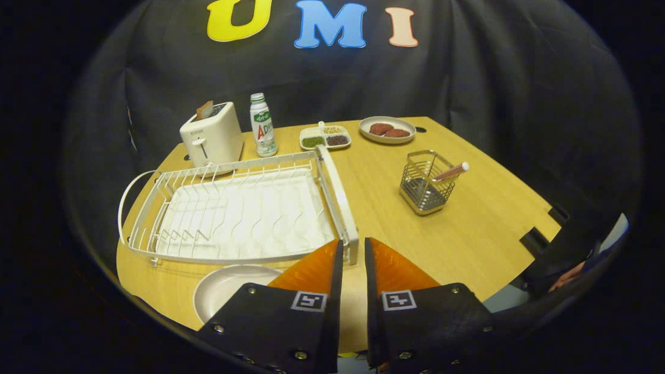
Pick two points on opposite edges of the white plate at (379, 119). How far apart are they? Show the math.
True span ≈ 19.5 cm
Edges: (360, 129), (415, 129)
Span in pixels = 415 − 360 = 55 px
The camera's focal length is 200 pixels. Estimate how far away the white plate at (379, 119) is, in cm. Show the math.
Depth = focal length × true span ÷ span in pixels = 200 × 19.5 ÷ 55 = 70.9 cm
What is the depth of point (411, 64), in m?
0.878
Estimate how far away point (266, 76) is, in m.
0.693
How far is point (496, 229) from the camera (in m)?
0.289
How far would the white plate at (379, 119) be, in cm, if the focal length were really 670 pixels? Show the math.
Depth = focal length × true span ÷ span in pixels = 670 × 19.5 ÷ 55 = 237.5 cm
